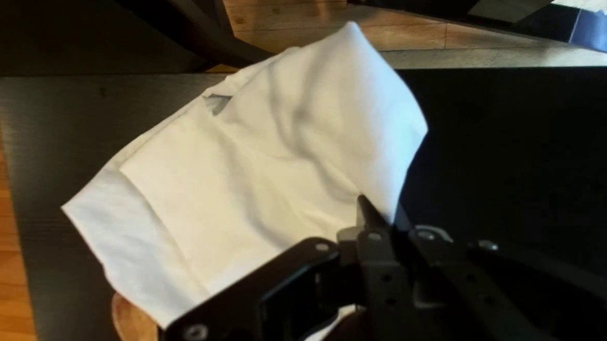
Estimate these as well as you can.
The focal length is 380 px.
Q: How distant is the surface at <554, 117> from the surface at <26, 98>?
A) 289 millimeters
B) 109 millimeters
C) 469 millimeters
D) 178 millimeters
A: C
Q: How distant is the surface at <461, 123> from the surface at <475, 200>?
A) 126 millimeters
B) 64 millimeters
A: B
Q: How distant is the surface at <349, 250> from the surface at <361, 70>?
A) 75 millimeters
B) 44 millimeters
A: A
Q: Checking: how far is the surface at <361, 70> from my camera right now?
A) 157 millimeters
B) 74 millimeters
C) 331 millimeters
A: A
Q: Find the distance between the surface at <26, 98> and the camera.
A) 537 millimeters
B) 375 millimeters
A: B
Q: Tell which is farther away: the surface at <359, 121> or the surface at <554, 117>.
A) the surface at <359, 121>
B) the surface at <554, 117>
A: B
